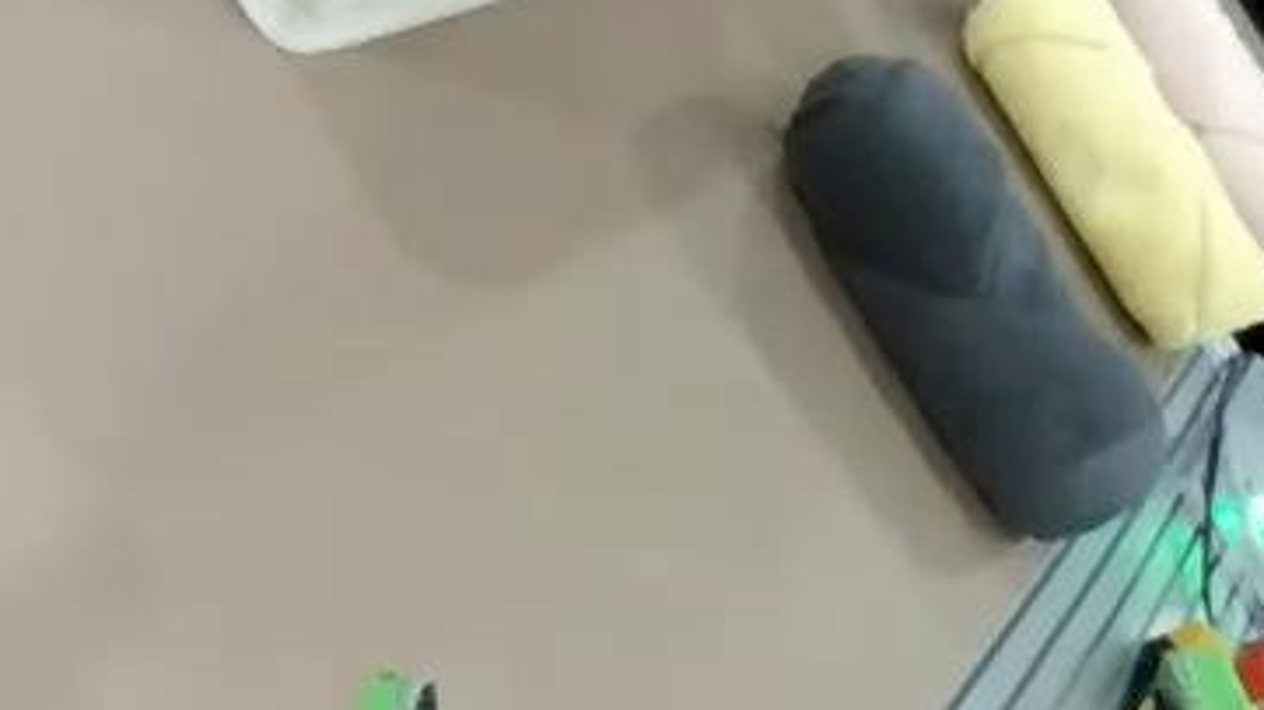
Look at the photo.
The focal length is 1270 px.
the dark grey towel @ 1041,410 width, estimated ... 2.9 inches
the dark grey towel @ 1041,410 end-to-end length ... 8.0 inches
farther of the dark grey towel @ 1041,410 and the rounded pale pink towel @ 1213,78 ... the rounded pale pink towel
